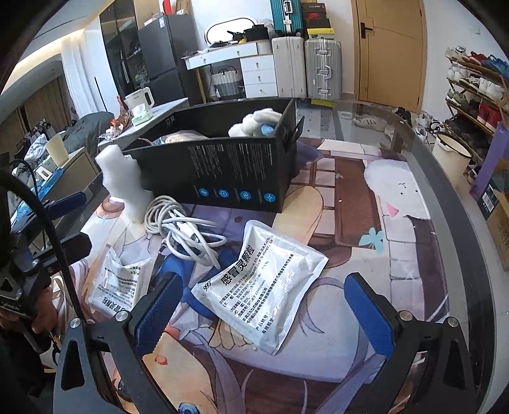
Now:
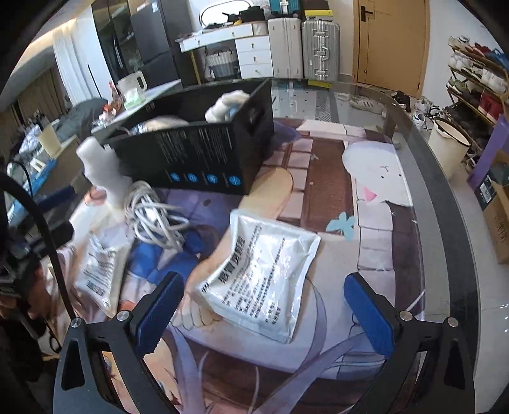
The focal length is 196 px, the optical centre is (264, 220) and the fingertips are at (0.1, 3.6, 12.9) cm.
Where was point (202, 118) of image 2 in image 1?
[225, 135]
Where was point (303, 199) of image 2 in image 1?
[334, 216]
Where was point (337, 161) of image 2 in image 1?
[360, 180]
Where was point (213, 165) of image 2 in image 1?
[249, 180]
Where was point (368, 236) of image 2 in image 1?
[396, 249]
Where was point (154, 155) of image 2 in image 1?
[182, 168]
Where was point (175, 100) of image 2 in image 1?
[197, 114]
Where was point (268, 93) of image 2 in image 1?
[293, 111]
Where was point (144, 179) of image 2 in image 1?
[168, 194]
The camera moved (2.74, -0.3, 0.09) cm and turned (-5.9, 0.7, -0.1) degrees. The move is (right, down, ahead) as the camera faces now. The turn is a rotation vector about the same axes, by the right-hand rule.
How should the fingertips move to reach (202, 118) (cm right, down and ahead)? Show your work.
In image 1: (225, 135)
Lens distortion: too large to triangulate
Estimated depth ~ 23.3 cm
Right of the camera ~ -8.5 cm
Down from the camera ~ -14.0 cm
From the fingertips = (right, down, depth) - fingertips = (-8.5, -14.0, 23.3) - (0.1, 3.6, 12.9) = (-8.6, -17.6, 10.4) cm
Between the fingers? no
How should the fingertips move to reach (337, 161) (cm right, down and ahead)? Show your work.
In image 1: (360, 180)
Lens distortion: too large to triangulate
Estimated depth ~ 19.2 cm
Right of the camera ~ 7.8 cm
Down from the camera ~ -6.3 cm
From the fingertips = (right, down, depth) - fingertips = (7.8, -6.3, 19.2) - (0.1, 3.6, 12.9) = (7.7, -9.9, 6.3) cm
Between the fingers? no
